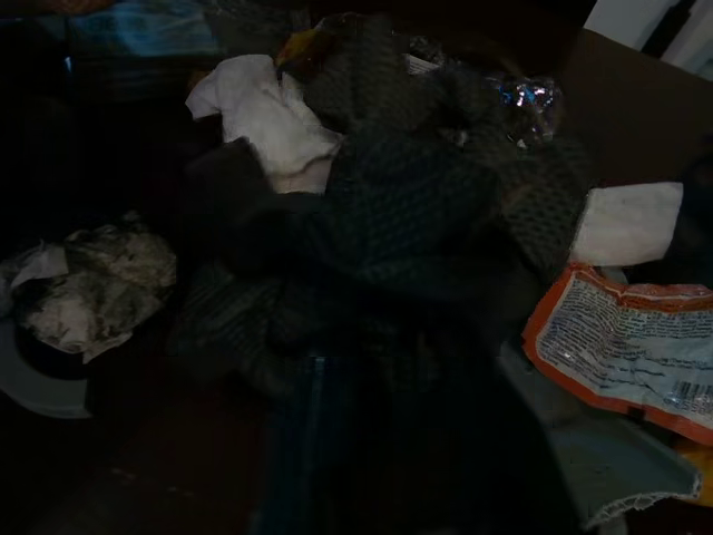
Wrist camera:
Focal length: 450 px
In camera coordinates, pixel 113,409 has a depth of 14.0 centimetres.
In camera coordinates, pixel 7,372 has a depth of 13.5 centimetres.
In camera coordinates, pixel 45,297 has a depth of 13.6 centimetres.
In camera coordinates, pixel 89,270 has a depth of 14.5 centimetres.
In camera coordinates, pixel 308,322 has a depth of 9.1 centimetres.
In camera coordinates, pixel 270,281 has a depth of 9.8 centimetres.
